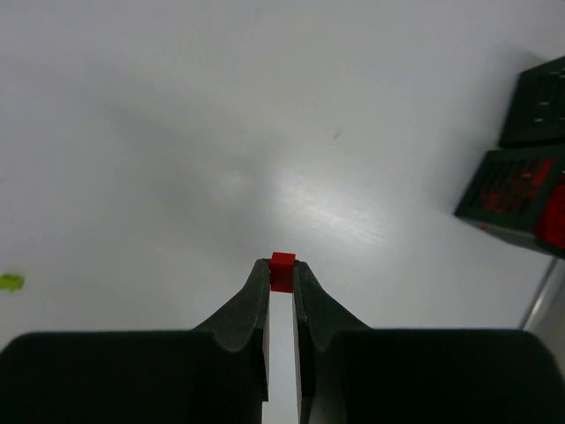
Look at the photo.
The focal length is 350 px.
Prompt: Tell me the distance from the viewpoint to the point at (532, 178). I need it in inches. Just the number.
Response: 10.9

Prompt: In three-dimensional space, how far apart are the point at (210, 39) and the point at (259, 92) (inches)? Just the number.
Response: 2.5

Prompt: Distance of the point at (246, 169) from camera < 26 inches? (Y/N)
Response: Y.

Prompt: Looking at this photo, what's the depth of the point at (408, 315) (inches)? Just the number.
Response: 14.4

Prompt: distance camera the point at (259, 92)
I need it in inches. Just the number.
Response: 12.8

Prompt: Range to the point at (149, 45) (inches)? Just the number.
Response: 12.2

